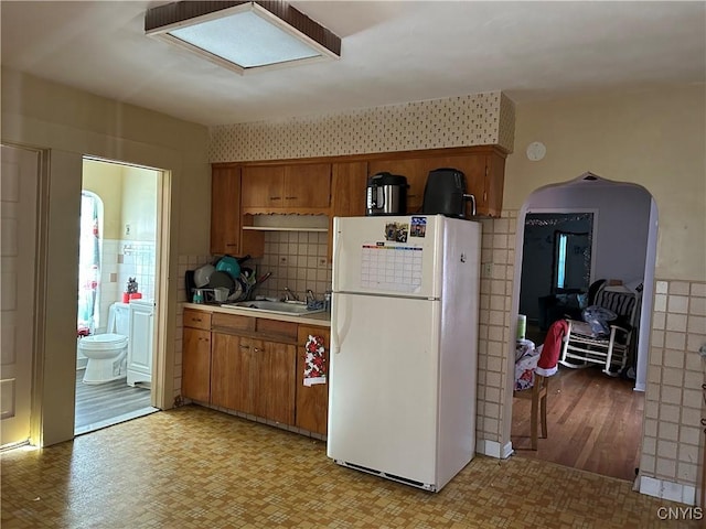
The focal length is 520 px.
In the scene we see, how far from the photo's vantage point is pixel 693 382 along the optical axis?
2871mm

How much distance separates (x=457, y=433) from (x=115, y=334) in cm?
367

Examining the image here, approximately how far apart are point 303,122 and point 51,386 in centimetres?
250

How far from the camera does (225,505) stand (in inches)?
107

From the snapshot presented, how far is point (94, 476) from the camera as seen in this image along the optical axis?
299 centimetres

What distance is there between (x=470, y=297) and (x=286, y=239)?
185cm

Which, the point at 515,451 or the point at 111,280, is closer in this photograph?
the point at 515,451

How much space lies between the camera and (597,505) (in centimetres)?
285

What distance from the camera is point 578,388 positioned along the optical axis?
5.35 meters

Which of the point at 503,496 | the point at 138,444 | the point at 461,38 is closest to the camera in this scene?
the point at 461,38

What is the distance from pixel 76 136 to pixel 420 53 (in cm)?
232

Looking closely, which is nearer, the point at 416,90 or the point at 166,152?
the point at 416,90

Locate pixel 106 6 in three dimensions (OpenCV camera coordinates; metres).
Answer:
(-1.02, -1.07, 2.16)

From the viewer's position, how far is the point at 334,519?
2.62 meters

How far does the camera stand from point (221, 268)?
4328mm

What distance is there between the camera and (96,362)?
194 inches

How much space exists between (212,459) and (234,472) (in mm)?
246

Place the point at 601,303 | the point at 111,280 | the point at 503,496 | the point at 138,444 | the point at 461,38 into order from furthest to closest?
the point at 601,303 → the point at 111,280 → the point at 138,444 → the point at 503,496 → the point at 461,38

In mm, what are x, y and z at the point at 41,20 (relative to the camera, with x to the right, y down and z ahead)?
(-1404, -1101, 2352)

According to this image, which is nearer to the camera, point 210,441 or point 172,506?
point 172,506

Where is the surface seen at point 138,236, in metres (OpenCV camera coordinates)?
(-2.16, -0.28, 5.27)

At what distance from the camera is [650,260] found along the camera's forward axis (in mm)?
5375

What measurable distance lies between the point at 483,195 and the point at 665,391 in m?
1.51
